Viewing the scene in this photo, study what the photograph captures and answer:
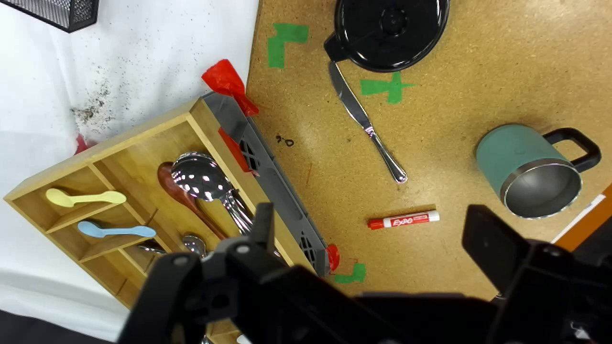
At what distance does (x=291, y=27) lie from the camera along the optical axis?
474 millimetres

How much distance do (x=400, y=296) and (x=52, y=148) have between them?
0.714 m

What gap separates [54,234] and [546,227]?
81.7cm

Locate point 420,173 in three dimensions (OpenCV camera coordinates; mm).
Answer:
(193, 0, 590)

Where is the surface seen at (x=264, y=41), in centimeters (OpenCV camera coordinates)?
(-5.8, -18.4, 48.9)

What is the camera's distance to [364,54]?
0.419 metres

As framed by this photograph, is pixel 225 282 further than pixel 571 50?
No

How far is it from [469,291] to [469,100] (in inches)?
17.70

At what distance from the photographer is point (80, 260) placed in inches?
21.60

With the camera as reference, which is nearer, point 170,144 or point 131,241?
point 170,144

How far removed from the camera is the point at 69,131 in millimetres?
600

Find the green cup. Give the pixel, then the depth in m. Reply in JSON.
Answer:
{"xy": [518, 155], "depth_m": 0.458}

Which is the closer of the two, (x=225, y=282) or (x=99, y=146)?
(x=225, y=282)

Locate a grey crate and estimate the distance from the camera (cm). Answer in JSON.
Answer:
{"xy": [282, 195], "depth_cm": 59.7}

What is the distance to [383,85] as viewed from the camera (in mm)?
507

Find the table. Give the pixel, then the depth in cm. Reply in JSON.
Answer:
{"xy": [439, 100], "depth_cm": 51.4}

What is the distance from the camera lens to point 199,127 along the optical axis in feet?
1.277

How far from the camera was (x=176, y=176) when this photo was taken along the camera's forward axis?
0.426 metres

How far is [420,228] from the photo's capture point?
0.661m

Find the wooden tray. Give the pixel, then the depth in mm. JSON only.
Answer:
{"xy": [105, 150], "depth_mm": 422}

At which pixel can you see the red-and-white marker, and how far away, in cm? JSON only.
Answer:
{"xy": [404, 220], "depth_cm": 63.2}

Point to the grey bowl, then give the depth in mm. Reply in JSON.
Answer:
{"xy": [392, 42], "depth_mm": 406}

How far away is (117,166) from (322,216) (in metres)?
0.355
